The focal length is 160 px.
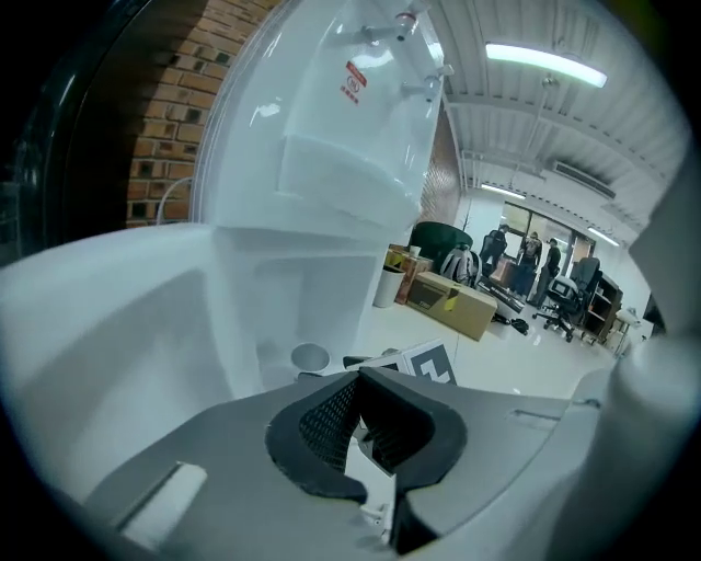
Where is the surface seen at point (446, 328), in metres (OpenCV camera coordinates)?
(0.535, 0.266, 0.865)

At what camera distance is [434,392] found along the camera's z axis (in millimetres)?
68

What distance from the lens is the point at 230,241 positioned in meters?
0.076

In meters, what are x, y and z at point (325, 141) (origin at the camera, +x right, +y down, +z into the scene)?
(-0.016, -0.078, 0.075)

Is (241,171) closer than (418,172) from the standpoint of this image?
Yes

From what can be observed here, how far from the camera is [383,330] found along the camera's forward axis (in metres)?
0.724

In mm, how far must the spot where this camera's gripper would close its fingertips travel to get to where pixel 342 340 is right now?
274

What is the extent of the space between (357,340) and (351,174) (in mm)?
346

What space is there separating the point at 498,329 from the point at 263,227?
1.545 m

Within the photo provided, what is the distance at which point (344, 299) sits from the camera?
0.351 m

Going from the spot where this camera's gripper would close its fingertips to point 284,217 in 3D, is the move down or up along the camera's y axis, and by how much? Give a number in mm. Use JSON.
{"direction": "up", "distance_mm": 89}

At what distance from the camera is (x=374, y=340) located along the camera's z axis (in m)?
0.639

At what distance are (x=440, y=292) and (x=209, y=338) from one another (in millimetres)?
1036

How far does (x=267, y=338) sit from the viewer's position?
14.20 inches

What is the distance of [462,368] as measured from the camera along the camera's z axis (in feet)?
1.817

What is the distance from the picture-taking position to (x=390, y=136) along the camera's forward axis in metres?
0.167

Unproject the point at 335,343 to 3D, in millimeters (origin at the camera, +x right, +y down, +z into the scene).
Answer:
(-43, 147, 379)

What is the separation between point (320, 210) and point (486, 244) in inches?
141.57

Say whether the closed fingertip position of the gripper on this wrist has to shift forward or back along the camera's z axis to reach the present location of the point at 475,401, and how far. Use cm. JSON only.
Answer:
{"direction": "back", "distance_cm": 5.8}

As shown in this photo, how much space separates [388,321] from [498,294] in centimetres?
80.4

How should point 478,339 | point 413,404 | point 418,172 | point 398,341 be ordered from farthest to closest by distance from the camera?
point 478,339 > point 398,341 > point 418,172 > point 413,404

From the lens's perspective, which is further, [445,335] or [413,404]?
[445,335]

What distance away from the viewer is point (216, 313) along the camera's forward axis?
73mm

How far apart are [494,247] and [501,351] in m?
2.755

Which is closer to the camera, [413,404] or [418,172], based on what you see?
[413,404]

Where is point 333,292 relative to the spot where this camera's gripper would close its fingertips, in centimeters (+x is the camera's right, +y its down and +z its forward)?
(-5.3, -3.2, 25.2)

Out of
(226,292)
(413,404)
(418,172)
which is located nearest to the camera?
(413,404)
